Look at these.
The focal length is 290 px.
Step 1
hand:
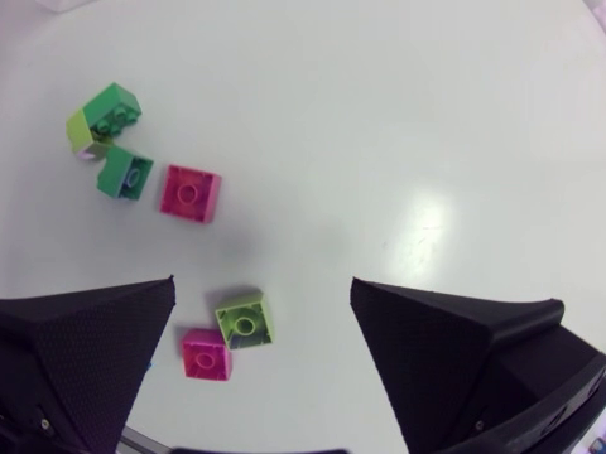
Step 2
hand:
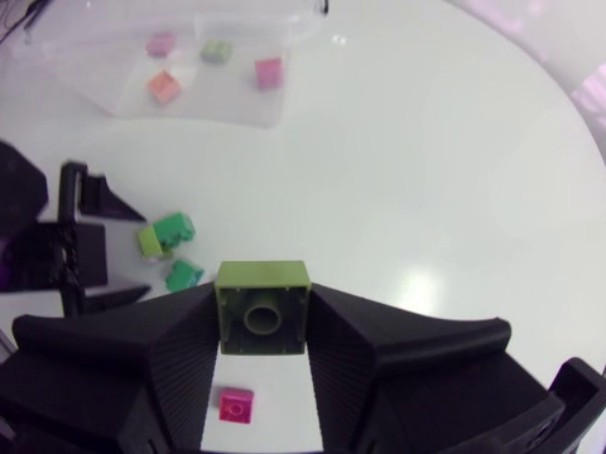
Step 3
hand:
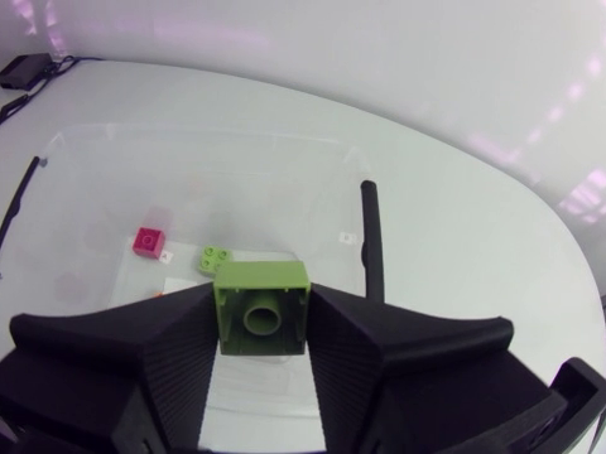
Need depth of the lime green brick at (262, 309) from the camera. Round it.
The camera is 0.10 m from the lime green brick at (262, 309).
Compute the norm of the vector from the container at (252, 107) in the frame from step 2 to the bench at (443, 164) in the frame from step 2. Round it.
I'd say 0.23 m.
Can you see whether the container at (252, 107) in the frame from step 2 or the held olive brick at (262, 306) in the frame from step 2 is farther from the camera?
The container is the farther one.
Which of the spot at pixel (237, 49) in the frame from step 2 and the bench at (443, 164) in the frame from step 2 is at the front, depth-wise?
The nearer one is the spot at pixel (237, 49) in the frame from step 2.
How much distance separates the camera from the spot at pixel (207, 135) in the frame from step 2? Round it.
0.30 m.
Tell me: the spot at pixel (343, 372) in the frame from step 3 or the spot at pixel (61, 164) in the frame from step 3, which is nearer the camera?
It looks like the spot at pixel (343, 372) in the frame from step 3 is nearer.
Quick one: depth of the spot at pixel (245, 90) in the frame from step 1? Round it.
Looks like 0.18 m.
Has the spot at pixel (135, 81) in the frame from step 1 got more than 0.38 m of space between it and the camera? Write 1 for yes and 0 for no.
0
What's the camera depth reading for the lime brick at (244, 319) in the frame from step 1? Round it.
0.18 m or so.
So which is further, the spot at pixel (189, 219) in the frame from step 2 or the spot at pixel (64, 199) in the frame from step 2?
The spot at pixel (189, 219) in the frame from step 2, by depth.
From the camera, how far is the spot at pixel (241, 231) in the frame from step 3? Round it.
Looks like 0.31 m.
